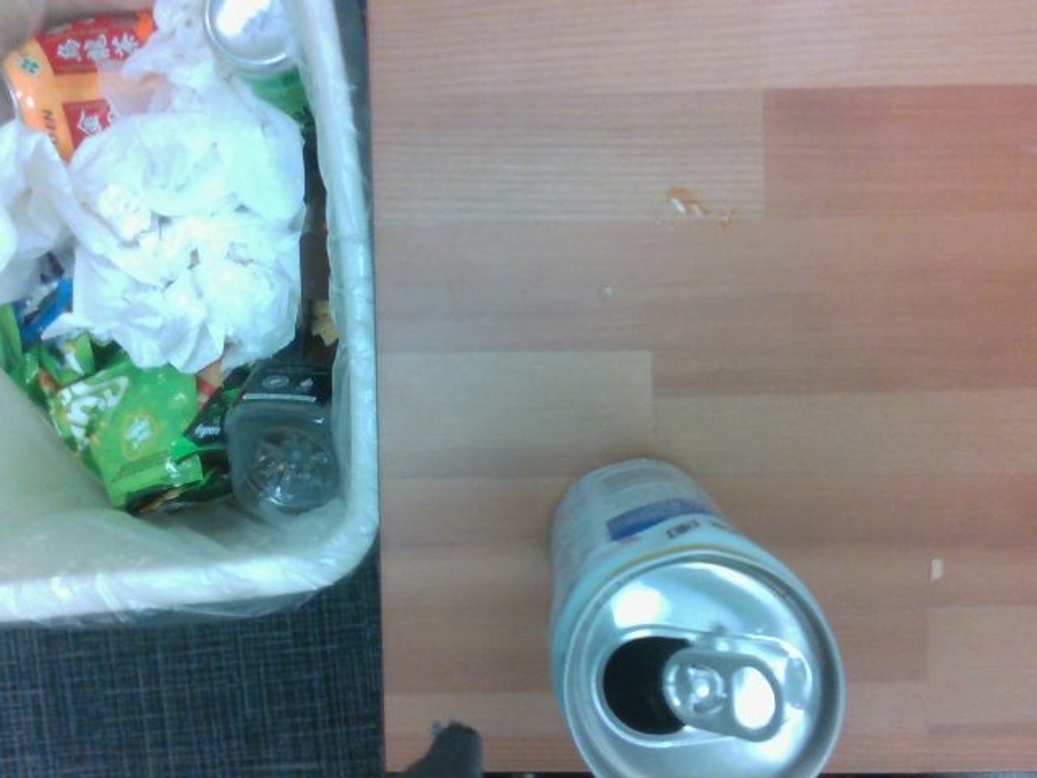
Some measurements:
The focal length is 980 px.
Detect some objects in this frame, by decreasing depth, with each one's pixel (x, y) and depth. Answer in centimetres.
1. green snack wrapper: [10, 341], 51.4 cm
2. green snack wrapper: [75, 409], 50.9 cm
3. crumpled white tissue: [183, 216], 50.9 cm
4. green snack wrapper: [68, 360], 50.2 cm
5. green snack wrapper: [132, 443], 49.4 cm
6. clear plastic bottle: [281, 448], 47.7 cm
7. crumpled white tissue: [34, 187], 46.5 cm
8. green silver can: [255, 38], 44.6 cm
9. white trash bin: [67, 556], 41.6 cm
10. brown crumb: [684, 200], 33.1 cm

